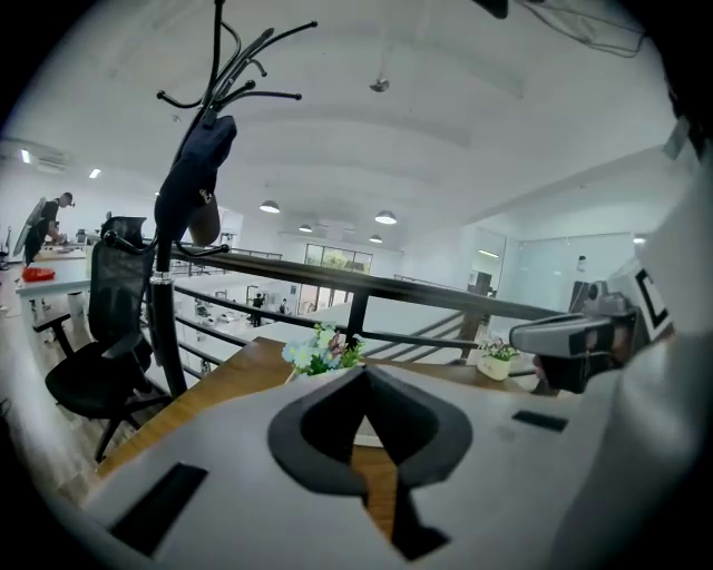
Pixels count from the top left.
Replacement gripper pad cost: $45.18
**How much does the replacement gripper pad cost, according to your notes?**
$45.18

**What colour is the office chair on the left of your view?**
The office chair is black.

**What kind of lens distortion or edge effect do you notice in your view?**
Fisheye distortion with dark corners

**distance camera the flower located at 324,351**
28.5 cm

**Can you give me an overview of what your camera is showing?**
I'm looking across a bright, white-walled indoor space that seems to be an office or workshop, with a railing overlooking a lower area. A coat stand and a mesh-backed office chair are on the left, and potted flowers sit on wooden surfaces near the railing. My gripper fills the lower part of the view, and a person is standing in the background on the far left.

